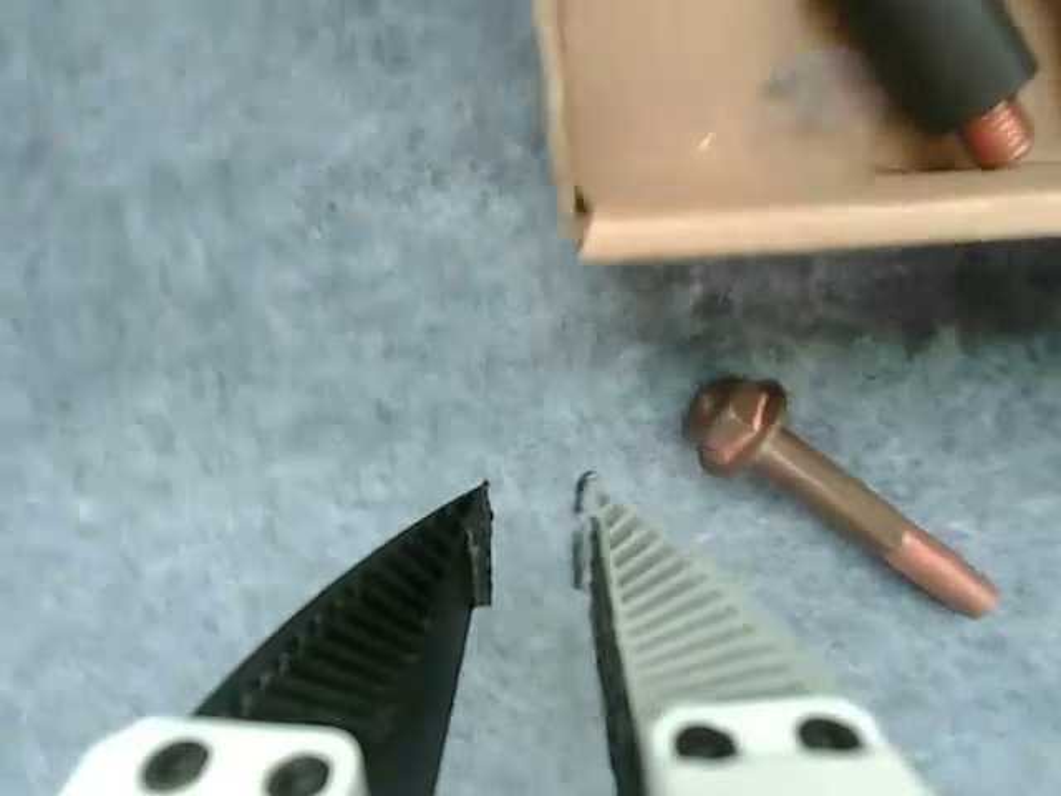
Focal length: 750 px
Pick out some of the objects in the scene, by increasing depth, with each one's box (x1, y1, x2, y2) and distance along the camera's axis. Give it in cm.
black cylindrical part: [839, 0, 1038, 134]; 10.9 cm
copper bolt: [960, 100, 1034, 169]; 11.6 cm
cardboard box: [535, 0, 1061, 260]; 12.9 cm
copper bolt: [685, 378, 998, 617]; 13.6 cm

